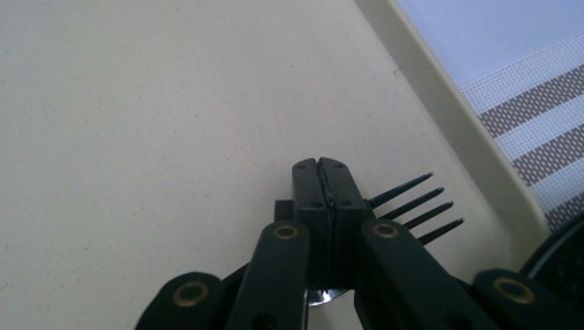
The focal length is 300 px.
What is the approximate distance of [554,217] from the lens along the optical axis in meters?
0.117

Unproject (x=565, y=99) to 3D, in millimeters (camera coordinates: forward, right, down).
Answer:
(131, 121, -29)

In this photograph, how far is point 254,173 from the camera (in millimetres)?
118

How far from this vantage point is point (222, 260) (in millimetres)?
109

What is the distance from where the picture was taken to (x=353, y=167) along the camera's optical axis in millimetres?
120

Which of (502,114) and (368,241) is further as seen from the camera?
(502,114)

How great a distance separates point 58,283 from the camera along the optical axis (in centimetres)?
10.6

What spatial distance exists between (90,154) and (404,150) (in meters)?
0.126

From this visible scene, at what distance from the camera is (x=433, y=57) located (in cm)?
11.9

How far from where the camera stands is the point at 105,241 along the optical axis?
11.0cm

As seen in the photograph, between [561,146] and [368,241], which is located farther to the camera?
[561,146]

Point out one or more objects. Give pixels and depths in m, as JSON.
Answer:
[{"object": "tray floor", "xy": [137, 103], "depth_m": 0.125}]

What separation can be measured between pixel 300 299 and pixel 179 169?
0.084m

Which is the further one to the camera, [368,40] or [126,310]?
[368,40]

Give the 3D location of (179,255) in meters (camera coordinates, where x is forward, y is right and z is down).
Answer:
(0.109, -0.041, 0.033)

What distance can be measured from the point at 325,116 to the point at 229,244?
0.064m

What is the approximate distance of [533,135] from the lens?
0.127 metres

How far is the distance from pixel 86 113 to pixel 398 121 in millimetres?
130
